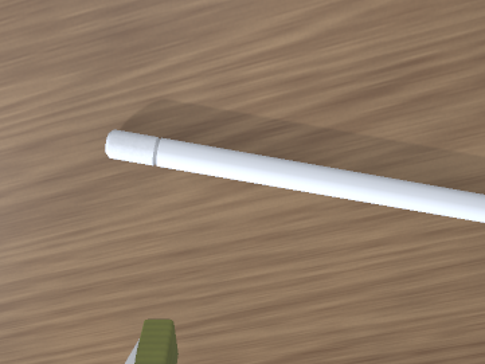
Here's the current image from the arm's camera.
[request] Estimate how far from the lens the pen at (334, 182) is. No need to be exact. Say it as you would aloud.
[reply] six inches
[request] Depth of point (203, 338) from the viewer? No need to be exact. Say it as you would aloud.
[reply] seven inches
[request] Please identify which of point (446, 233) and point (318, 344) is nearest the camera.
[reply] point (446, 233)
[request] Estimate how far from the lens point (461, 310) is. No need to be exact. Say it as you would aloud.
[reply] seven inches
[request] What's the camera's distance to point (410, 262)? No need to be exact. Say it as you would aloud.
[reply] six inches
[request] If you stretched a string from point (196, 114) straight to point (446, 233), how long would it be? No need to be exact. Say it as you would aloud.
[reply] three inches
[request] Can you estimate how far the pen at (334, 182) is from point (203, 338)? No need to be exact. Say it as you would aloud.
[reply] three inches
